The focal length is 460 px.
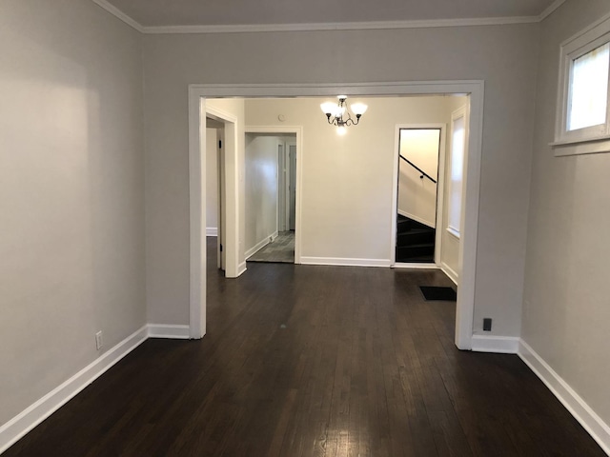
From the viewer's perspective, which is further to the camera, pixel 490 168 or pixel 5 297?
pixel 490 168

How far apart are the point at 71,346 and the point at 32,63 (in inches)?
66.5

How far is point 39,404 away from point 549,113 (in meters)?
3.76

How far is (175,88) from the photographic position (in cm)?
379

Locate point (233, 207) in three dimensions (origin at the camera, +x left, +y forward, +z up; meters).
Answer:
(0.97, 6.20, 0.29)

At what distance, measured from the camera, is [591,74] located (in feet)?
9.00

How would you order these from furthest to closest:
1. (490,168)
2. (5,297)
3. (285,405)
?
(490,168), (285,405), (5,297)

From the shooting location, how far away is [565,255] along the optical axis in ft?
9.68

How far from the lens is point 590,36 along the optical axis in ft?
8.87

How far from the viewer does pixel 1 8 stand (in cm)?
224

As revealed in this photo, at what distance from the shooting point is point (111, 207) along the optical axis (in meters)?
3.37

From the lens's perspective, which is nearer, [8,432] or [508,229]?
[8,432]

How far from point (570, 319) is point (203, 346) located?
269 centimetres

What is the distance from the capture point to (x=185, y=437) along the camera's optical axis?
2.48 metres

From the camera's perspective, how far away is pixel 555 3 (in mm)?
3113

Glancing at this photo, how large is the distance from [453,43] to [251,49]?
158 centimetres

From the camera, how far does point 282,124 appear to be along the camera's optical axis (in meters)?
7.05

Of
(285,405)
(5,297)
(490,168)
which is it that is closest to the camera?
(5,297)

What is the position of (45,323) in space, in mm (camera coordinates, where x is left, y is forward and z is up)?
(1493, 2648, -545)

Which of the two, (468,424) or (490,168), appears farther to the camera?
(490,168)

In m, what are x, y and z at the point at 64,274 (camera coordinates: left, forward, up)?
(1.47, 2.82, -0.28)

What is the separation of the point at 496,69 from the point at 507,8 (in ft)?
1.47

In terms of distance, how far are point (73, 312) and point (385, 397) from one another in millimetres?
2061
